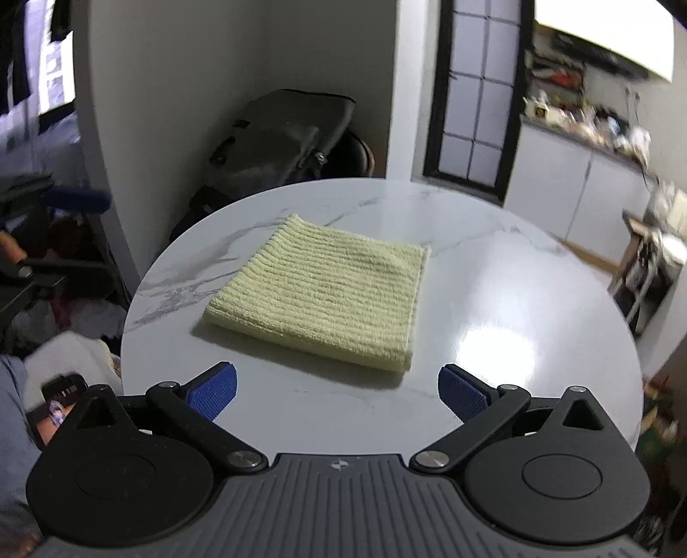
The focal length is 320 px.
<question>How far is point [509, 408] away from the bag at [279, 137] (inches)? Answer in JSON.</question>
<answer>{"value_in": 33.6}</answer>
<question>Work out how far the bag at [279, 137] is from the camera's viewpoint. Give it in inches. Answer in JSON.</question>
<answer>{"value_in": 30.4}</answer>
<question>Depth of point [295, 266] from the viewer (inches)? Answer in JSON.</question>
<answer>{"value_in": 12.1}</answer>
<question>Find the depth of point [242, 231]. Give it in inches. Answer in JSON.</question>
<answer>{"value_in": 15.3}</answer>
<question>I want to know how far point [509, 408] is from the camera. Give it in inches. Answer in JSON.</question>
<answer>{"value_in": 2.9}</answer>
